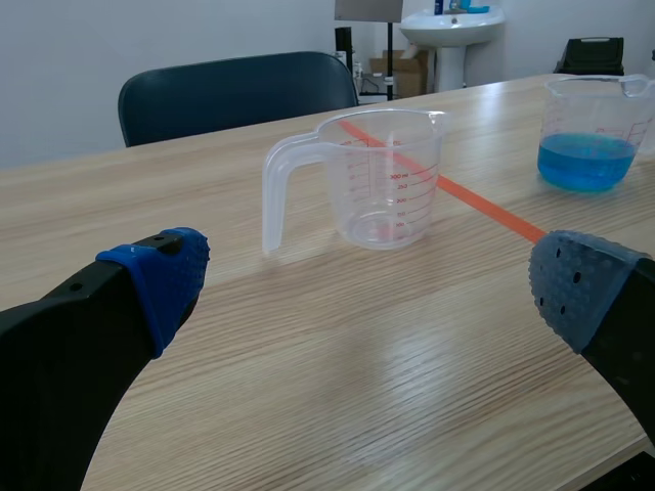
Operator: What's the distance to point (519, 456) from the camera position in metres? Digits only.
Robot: 0.172
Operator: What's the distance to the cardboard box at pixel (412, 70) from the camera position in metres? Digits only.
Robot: 2.406
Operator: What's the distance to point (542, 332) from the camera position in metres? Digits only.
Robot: 0.231
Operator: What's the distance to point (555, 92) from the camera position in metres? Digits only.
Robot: 0.350
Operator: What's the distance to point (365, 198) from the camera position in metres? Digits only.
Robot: 0.282
